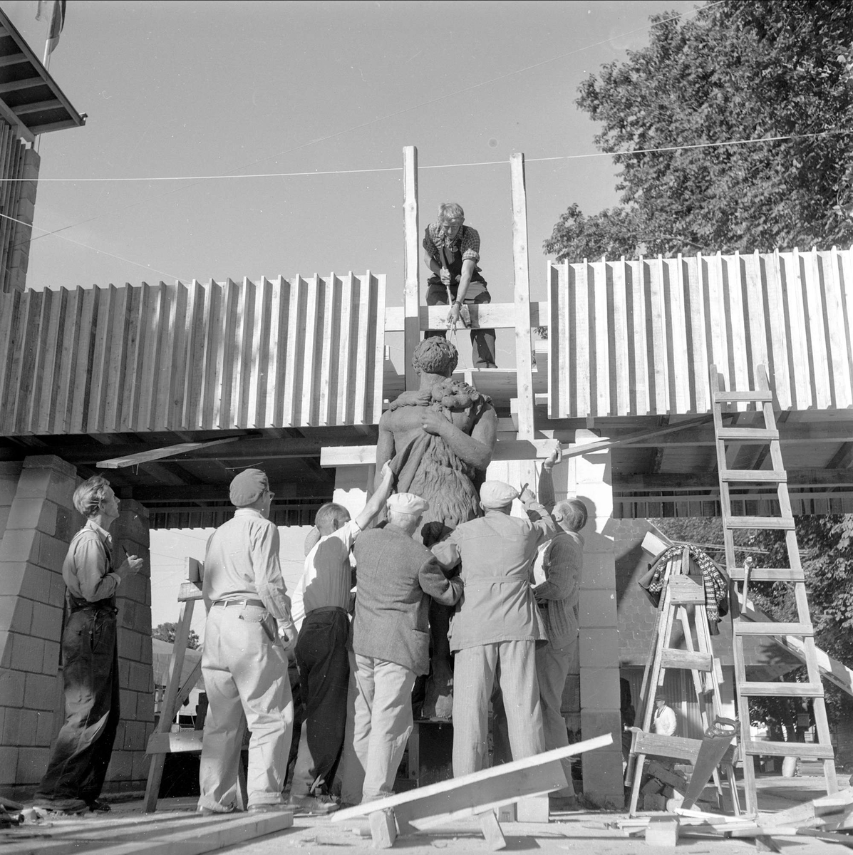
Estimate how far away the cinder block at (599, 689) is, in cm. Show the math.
Opposite edges: (599, 667), (599, 710)
True size: about 31.6 cm
Apparent size = 710 - 667 = 43 px
Focal length: about 990 px
Depth = focal length * true size / apparent size = 990 * 31.6 / 43 = 727.5 cm
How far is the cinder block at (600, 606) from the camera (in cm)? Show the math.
Opposite edges: (597, 589), (597, 627)
True size: about 28.3 cm
Apparent size = 627 - 589 = 38 px
Depth = focal length * true size / apparent size = 990 * 28.3 / 38 = 737.3 cm
